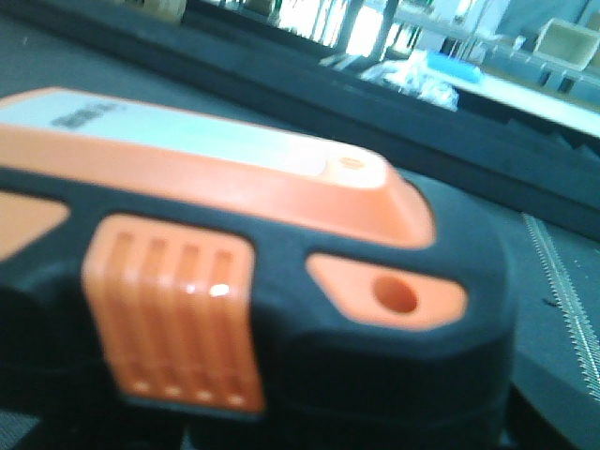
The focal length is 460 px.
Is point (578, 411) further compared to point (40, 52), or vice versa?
point (40, 52)

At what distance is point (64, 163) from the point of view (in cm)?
7.2

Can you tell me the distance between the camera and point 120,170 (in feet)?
0.236

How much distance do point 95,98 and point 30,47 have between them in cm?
65.8

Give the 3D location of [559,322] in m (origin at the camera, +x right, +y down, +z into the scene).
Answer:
(0.236, 0.101, 0.423)

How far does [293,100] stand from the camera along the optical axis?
0.671m

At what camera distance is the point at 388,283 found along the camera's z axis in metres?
0.065

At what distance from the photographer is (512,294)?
2.56 inches

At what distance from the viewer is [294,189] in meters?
0.075

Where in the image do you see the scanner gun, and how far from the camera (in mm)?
(235, 280), 60 mm

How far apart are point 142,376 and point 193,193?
2.7 cm

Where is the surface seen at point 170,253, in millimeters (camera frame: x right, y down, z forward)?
(-17, 6, 62)

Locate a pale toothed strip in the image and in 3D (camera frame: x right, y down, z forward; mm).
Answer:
[562, 299], at (261, 87, 462)

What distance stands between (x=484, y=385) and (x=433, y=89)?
140.8cm

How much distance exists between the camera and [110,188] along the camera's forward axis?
68mm

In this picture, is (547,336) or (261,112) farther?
(261,112)

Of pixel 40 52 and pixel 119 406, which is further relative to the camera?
pixel 40 52

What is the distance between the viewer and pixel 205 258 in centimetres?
6.2

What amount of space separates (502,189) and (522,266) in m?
0.168
